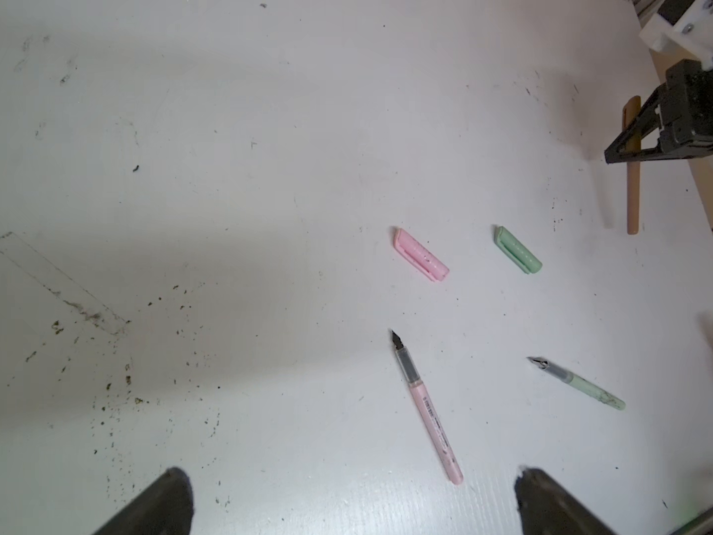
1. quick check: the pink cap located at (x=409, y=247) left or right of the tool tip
Right.
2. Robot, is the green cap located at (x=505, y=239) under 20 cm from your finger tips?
No.
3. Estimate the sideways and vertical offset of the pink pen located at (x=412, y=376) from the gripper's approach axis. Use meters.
Go 0.047 m right and 0.087 m down.
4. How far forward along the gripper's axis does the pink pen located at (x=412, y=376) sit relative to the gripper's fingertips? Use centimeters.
That'd be 15.3 cm.
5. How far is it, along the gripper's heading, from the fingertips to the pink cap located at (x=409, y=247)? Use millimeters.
Close to 219 mm.
